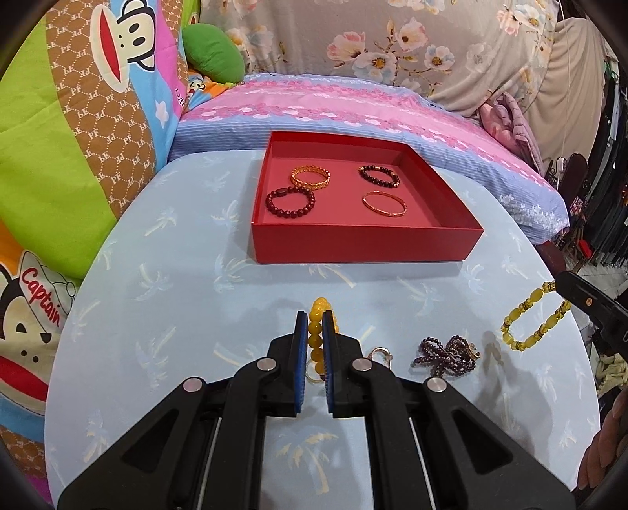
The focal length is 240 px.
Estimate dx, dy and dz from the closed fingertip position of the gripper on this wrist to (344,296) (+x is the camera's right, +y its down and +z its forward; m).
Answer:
(0.027, 0.001, 0.078)

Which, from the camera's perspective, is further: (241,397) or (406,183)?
(406,183)

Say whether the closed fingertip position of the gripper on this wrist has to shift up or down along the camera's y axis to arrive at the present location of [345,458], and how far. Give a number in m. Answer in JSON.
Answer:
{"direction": "down", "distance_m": 0.101}

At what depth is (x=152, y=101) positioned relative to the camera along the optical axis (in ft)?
0.932

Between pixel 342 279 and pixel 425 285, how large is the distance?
0.283ft

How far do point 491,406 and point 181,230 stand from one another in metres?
0.363

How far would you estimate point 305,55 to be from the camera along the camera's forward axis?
85.3 cm

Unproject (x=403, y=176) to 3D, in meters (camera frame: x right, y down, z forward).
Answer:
(0.153, -0.135, 0.380)

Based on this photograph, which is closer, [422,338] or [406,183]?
[422,338]

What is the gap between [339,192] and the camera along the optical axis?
321 millimetres

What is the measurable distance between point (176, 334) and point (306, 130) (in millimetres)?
418

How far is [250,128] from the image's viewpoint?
1.366 ft

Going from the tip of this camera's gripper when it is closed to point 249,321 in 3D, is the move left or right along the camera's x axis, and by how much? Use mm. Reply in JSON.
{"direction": "left", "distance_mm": 51}

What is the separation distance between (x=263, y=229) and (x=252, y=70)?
1135 mm

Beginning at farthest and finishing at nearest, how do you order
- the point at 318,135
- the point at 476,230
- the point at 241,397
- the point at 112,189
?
the point at 318,135 → the point at 112,189 → the point at 476,230 → the point at 241,397

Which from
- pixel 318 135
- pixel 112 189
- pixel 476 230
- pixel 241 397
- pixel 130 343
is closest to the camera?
pixel 241 397

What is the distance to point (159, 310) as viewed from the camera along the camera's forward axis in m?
0.176

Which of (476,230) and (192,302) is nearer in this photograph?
(192,302)

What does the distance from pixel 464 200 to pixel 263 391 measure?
422 mm

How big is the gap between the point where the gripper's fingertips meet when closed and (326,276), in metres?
0.093

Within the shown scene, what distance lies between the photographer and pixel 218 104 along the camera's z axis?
1.666 feet

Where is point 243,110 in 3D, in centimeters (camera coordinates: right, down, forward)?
(-16.3, -33.4, 46.8)

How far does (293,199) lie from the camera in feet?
0.974

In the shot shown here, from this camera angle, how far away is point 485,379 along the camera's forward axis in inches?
6.10

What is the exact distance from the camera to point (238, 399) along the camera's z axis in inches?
2.33

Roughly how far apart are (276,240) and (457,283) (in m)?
0.194

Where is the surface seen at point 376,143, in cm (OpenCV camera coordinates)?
(10.6, -19.1, 37.3)
